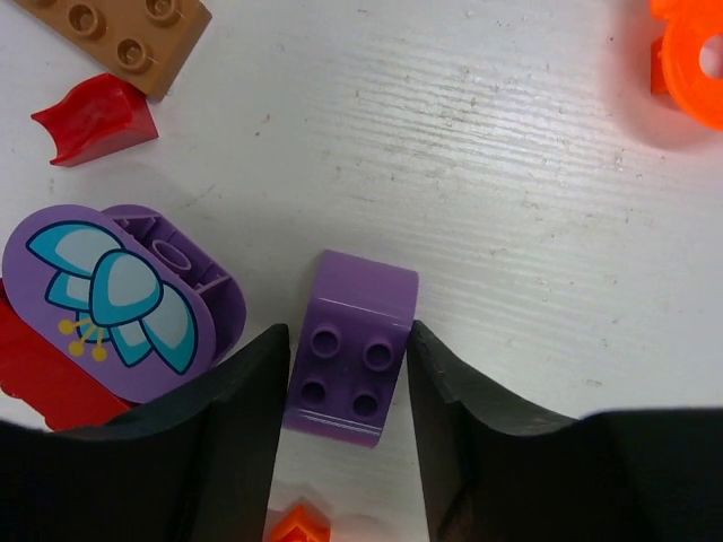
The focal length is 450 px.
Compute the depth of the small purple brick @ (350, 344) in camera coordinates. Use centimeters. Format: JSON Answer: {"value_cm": 13.1}
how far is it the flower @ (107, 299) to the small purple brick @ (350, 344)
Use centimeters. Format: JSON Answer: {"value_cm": 6.8}
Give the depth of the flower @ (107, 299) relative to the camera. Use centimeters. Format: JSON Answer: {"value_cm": 12.0}
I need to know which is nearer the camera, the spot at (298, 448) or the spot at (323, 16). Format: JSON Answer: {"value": "spot at (323, 16)"}
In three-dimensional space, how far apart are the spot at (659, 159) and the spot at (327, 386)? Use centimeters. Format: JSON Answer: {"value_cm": 12.6}
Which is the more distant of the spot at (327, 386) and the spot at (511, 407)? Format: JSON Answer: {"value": "spot at (327, 386)"}
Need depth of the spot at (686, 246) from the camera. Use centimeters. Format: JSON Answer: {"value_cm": 14.5}
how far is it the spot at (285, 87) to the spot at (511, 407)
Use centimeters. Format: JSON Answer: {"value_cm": 11.4}
